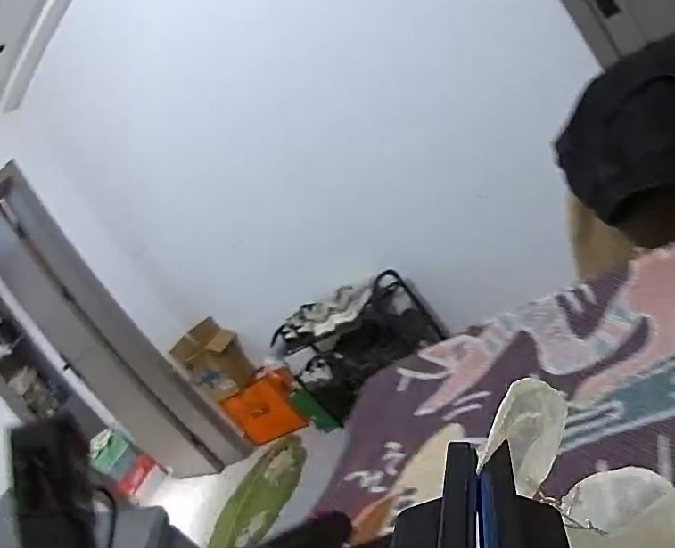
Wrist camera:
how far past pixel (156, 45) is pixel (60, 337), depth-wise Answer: 0.93 metres
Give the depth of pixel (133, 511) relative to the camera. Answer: 1.64 metres
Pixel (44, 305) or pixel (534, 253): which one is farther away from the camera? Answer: Pixel (44, 305)
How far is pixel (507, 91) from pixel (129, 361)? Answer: 2.32 metres
